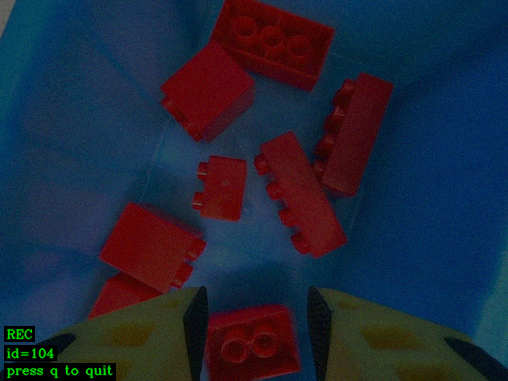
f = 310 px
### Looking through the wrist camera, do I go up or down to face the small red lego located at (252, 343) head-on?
Down

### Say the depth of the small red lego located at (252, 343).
153 mm

